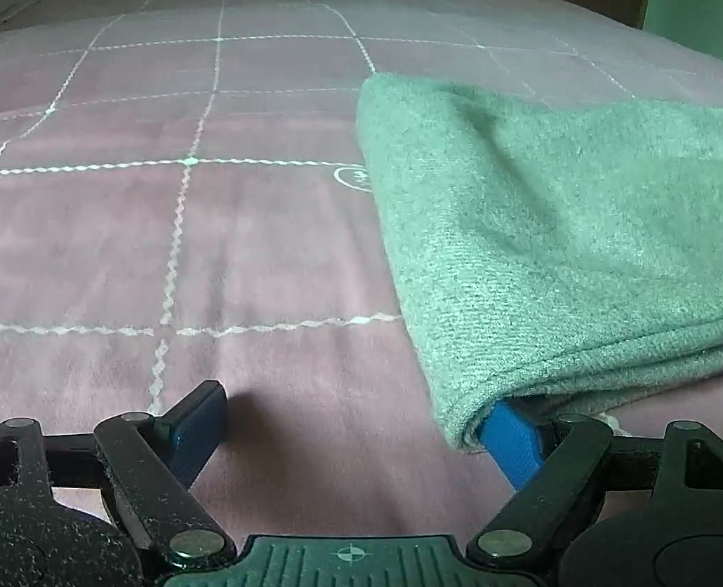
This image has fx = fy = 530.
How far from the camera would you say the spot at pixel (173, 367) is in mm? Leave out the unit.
173

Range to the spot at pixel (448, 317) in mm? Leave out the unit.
158

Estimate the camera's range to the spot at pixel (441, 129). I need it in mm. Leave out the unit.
234

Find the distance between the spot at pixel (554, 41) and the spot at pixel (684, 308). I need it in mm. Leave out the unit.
690

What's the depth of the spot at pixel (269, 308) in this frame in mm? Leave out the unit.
203

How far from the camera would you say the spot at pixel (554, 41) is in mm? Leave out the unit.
695

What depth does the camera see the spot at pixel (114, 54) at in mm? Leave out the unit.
496

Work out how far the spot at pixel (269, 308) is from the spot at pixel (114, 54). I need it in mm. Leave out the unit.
461

